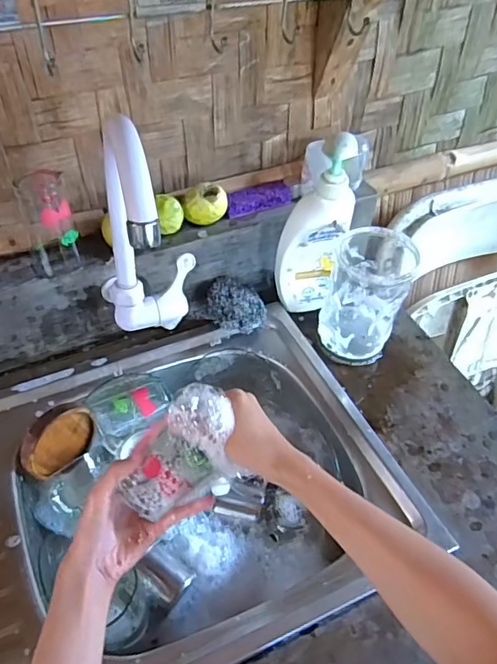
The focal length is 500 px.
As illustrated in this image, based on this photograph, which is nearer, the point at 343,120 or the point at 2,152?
the point at 2,152

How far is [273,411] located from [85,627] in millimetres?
416

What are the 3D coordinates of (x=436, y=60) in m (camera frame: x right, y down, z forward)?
(0.268, -0.385, 0.791)

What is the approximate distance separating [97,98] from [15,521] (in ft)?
1.59

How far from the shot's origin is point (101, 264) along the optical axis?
2.078 ft

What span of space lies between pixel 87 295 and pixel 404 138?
0.55 meters

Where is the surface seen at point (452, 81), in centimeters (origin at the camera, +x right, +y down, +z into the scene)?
(30.5, -37.1, 82.4)

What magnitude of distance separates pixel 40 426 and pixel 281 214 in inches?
16.29

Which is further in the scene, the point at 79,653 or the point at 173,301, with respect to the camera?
the point at 173,301

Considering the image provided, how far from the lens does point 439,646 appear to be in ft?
1.10

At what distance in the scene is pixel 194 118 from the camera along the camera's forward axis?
666mm

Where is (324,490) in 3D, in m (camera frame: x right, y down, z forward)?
(0.059, 0.129, 0.394)

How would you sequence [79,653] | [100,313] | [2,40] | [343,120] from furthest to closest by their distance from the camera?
[343,120] → [100,313] → [2,40] → [79,653]

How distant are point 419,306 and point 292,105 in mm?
424

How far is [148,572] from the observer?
54.7cm

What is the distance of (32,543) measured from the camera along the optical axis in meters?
0.52

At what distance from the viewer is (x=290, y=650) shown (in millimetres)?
449

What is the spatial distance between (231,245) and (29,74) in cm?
29.9

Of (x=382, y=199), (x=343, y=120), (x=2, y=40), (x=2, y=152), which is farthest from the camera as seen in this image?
(x=382, y=199)

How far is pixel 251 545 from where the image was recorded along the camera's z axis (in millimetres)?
582

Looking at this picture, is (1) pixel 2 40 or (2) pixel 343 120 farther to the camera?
(2) pixel 343 120

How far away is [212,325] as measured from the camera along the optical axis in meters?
0.73

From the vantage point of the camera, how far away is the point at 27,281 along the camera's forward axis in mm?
600
